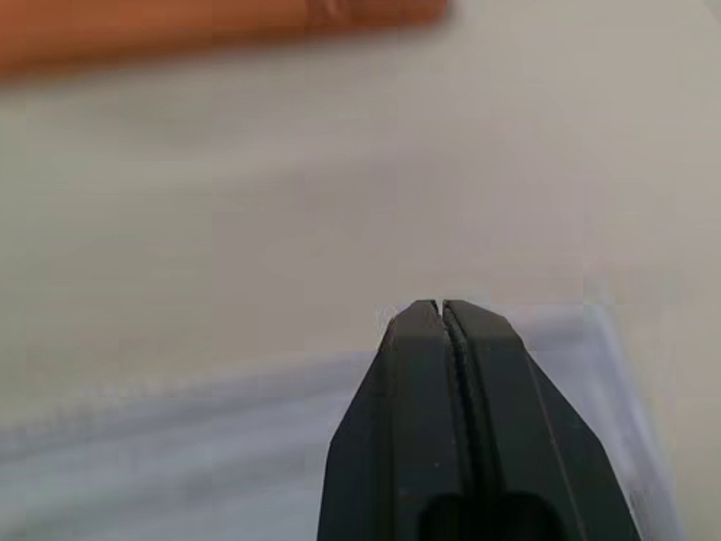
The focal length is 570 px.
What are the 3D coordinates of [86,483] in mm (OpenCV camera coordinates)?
(-59, 46, 125)

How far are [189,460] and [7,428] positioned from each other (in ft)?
0.130

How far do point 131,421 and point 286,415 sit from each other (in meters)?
0.035

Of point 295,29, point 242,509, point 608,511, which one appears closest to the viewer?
point 608,511

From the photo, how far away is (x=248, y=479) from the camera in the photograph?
129mm

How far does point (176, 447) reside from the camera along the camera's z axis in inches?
5.12

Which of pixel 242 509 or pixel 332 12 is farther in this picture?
pixel 332 12

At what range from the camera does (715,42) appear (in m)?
0.226

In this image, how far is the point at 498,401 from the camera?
0.065 meters

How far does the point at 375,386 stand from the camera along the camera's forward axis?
0.234 feet

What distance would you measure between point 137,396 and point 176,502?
2.6cm

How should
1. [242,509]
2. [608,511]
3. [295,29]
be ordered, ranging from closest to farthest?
1. [608,511]
2. [242,509]
3. [295,29]

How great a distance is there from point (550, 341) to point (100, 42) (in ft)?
0.493

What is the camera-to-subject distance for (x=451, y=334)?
0.257 ft

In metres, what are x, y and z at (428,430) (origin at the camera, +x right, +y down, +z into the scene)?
(0.008, 0.018, 0.062)

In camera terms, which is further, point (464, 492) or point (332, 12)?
point (332, 12)

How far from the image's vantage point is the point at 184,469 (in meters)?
0.128

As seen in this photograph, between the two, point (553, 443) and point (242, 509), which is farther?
point (242, 509)

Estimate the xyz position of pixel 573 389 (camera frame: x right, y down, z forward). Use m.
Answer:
(0.056, 0.031, 0.147)

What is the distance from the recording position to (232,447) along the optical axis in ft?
0.431

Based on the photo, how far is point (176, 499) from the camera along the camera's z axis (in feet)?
0.412

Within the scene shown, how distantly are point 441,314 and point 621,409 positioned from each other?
0.287ft
